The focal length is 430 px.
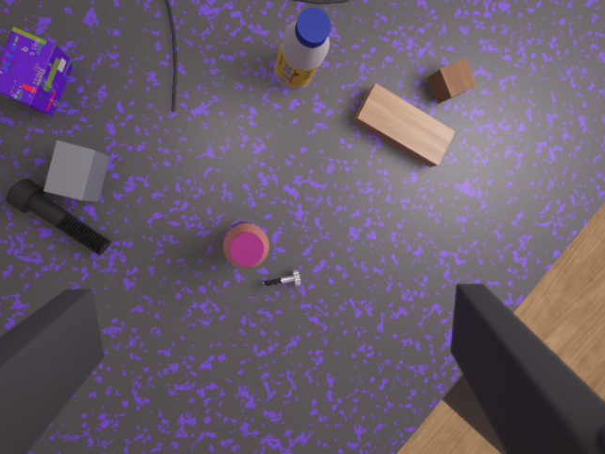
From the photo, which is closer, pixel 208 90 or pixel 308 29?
pixel 308 29

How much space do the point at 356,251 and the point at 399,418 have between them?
218 mm

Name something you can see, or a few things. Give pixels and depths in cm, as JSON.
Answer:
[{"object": "bolt", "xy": [285, 279], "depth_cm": 49.4}, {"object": "block", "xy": [77, 172], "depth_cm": 41.8}, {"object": "box", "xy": [31, 72], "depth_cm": 40.9}, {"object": "bottle", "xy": [245, 245], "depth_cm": 39.2}]

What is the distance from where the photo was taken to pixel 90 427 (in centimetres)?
48.0

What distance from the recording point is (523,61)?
0.544m

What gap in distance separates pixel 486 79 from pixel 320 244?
0.966 feet

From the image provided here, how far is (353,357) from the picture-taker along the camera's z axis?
524 mm

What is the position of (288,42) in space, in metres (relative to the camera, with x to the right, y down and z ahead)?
(-0.012, -0.171, 0.401)

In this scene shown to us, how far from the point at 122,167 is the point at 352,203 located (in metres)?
0.260

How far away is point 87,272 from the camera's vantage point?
0.473 meters

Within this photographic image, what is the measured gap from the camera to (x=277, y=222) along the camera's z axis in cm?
50.3

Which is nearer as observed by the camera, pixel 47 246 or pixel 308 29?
pixel 308 29

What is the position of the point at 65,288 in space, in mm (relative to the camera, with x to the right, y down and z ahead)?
(-252, 65, 470)

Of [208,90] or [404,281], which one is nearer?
[208,90]

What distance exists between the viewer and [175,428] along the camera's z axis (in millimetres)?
494

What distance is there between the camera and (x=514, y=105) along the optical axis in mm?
545

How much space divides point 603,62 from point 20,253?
74.4 centimetres

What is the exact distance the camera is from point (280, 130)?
49.9 centimetres
